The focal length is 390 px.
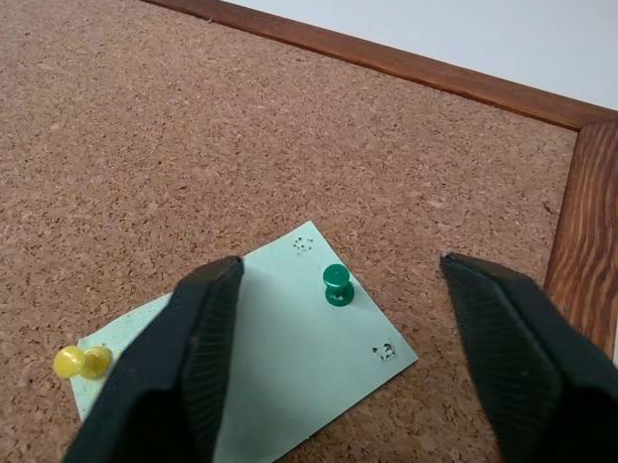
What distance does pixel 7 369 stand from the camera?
9.2 cm

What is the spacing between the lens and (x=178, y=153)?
0.14 m

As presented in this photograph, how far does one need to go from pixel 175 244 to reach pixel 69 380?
1.69 inches

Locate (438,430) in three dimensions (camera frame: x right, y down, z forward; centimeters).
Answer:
(2.9, 4.5, 8.7)

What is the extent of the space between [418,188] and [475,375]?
6.2 centimetres

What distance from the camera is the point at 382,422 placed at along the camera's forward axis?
8.8 centimetres

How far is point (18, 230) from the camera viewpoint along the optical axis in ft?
0.38

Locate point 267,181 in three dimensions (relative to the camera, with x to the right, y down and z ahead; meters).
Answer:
(-0.014, -0.017, 0.130)

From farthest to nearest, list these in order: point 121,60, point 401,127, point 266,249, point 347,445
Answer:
1. point 121,60
2. point 401,127
3. point 266,249
4. point 347,445

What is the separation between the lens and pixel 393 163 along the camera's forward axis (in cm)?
13.7

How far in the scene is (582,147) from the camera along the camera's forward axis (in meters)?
0.14

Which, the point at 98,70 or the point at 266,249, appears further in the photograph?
the point at 98,70

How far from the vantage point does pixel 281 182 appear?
0.427 feet

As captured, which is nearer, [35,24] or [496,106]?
[496,106]

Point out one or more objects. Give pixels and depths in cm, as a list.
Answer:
- green pushpin (335, 284): 9.8 cm
- yellow pushpin (80, 363): 8.2 cm
- pale green note (290, 363): 9.5 cm

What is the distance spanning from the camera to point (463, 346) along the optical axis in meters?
0.10

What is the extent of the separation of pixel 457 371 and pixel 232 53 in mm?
159
